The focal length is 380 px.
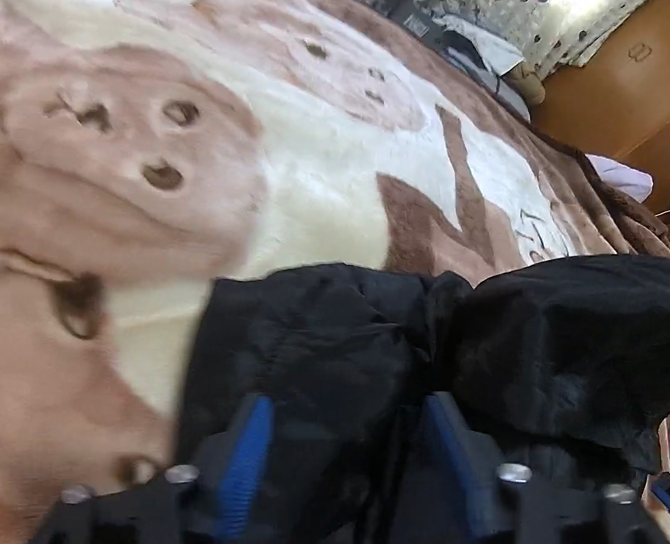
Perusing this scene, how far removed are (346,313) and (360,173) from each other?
21.8cm

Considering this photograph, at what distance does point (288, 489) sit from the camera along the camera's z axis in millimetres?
139

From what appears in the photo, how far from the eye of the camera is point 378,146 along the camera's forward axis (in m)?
0.417

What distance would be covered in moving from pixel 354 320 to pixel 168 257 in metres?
0.119

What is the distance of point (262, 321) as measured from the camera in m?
0.169

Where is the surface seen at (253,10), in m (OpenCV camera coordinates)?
(-0.125, -0.395, 0.455)

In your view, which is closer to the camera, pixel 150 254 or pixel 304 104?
pixel 150 254

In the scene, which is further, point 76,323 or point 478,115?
point 478,115

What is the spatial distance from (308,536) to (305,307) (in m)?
0.108

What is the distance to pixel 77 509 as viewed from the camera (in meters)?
0.055

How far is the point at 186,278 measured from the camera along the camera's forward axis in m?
0.215

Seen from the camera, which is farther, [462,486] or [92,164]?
[92,164]

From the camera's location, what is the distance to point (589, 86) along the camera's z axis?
44.48 inches

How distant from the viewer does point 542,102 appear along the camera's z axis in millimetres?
1359

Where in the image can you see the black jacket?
[569,340]

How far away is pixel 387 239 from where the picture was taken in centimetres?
32.8

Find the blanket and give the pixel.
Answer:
(69,218)

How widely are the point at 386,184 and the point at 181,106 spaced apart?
0.213m

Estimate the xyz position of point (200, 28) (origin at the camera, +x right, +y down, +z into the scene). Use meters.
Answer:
(-0.162, -0.295, 0.361)
